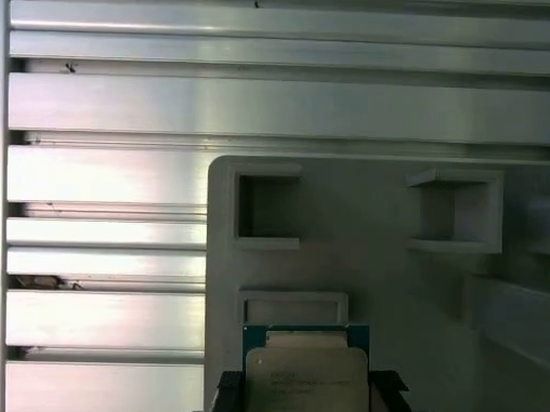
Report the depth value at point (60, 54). 23.7 centimeters from the camera.
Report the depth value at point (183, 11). 23.8 centimeters from the camera.
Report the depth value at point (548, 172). 23.2 centimeters from the camera.
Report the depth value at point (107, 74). 23.8 centimeters from the camera.
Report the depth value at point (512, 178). 23.2 centimeters from the camera.
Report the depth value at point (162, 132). 23.5 centimeters from the camera.
